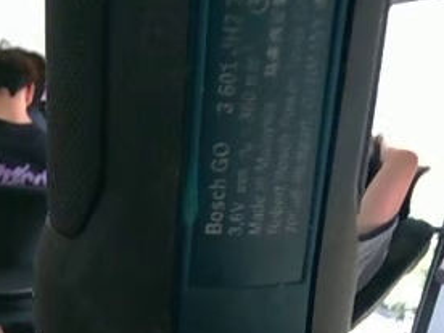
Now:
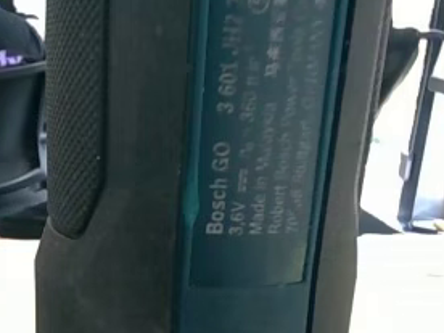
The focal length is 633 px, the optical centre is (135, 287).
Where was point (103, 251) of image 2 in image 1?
on the gripper
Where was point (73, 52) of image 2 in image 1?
on the gripper
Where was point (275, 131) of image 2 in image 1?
on the gripper
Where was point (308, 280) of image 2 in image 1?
on the gripper
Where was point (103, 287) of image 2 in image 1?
on the gripper
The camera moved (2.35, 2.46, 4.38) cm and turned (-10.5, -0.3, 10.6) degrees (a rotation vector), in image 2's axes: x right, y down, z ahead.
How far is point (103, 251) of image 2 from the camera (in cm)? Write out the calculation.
In image 1: it moves with the camera, so can't triangulate
Estimated depth ≈ 6.4 cm
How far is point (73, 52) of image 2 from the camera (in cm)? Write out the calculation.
In image 1: it moves with the camera, so can't triangulate
Estimated depth ≈ 6.2 cm
